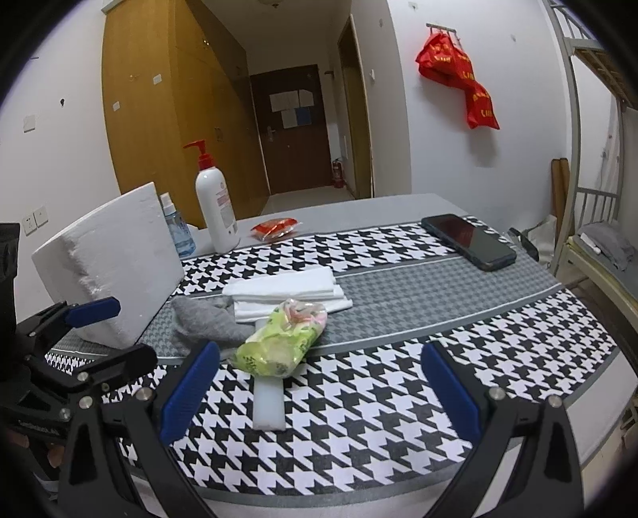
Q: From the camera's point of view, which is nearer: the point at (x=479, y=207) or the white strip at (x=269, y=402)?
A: The white strip at (x=269, y=402)
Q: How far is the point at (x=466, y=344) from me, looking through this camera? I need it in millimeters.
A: 178 mm
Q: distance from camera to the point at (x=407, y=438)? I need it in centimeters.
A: 12.5 cm
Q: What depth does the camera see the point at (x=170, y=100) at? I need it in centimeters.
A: 95.8 cm
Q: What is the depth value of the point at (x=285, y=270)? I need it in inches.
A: 12.8 in
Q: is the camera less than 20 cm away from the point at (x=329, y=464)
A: Yes
